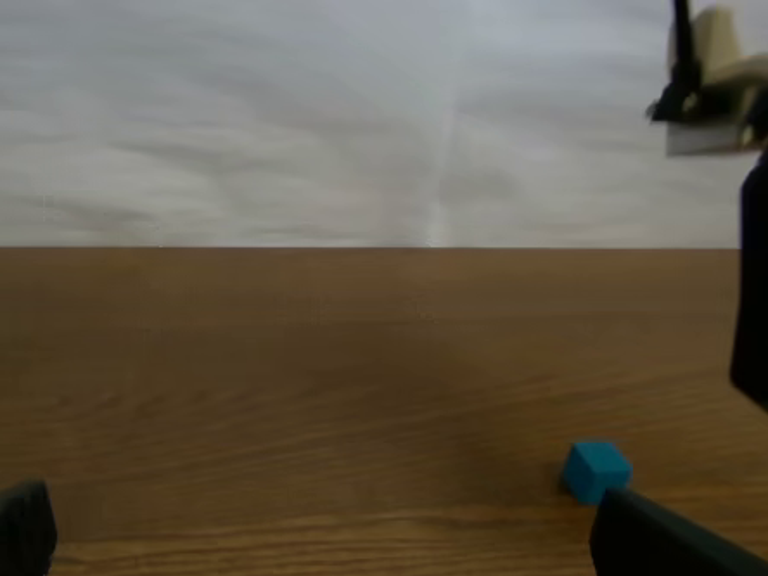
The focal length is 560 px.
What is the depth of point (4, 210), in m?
0.58
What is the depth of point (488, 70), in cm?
58.7
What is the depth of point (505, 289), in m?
0.59
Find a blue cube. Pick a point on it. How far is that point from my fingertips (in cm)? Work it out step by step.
Where the fingertips would meet: pixel (317, 520), depth ≈ 9.6 cm
Blue cube: pixel (595, 467), depth ≈ 33.0 cm
Ahead = object depth − fingertip depth = 33.0 − 9.6 = 23.4 cm
Right of the fingertips ≈ 16.5 cm
Down from the fingertips ≈ 5.6 cm
Total distance = √(ahead² + right² + down²) = √(23.4² + 16.5² + 5.6²) = 29.2 cm
